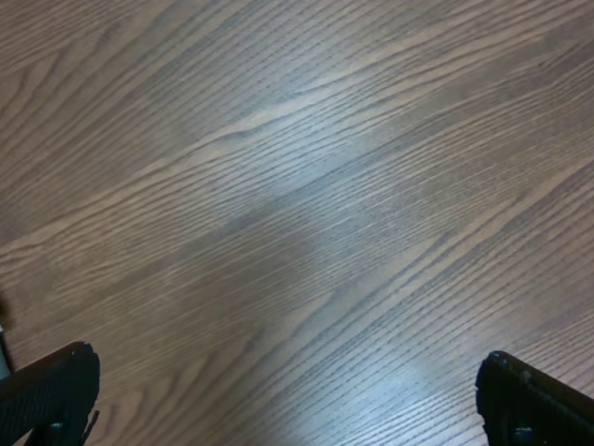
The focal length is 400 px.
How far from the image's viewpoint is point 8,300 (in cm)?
33.2

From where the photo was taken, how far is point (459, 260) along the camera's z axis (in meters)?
0.34

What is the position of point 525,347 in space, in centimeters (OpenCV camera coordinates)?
(19.7, 10.8, 34.8)

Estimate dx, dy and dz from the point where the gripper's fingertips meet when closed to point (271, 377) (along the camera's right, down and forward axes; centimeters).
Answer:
(-1.9, 9.7, 24.7)

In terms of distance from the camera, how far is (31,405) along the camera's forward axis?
7.1cm

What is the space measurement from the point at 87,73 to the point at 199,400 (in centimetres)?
29.1

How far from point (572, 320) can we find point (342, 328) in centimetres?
20.0

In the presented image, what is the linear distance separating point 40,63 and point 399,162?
311 millimetres

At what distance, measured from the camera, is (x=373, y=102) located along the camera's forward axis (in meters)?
0.34

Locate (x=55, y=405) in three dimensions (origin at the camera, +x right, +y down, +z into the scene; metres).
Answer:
(-0.048, 0.036, 0.078)

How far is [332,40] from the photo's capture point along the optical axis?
1.100ft

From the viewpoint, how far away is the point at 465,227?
343 mm

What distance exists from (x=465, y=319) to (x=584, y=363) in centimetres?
11.3

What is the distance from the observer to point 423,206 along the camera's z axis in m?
0.34

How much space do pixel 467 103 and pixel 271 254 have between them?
208 millimetres

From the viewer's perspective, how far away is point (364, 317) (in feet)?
1.12

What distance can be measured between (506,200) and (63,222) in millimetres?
375

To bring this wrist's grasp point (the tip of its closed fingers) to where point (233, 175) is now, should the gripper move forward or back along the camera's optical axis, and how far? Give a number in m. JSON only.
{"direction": "forward", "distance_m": 0.240}

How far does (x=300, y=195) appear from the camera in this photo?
1.109ft

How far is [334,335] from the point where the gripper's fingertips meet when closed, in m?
0.26

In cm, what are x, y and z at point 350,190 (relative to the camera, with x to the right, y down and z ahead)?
(4.5, -2.8, 33.9)

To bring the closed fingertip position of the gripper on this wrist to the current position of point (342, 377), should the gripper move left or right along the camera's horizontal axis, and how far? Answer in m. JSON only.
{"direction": "right", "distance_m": 0.041}
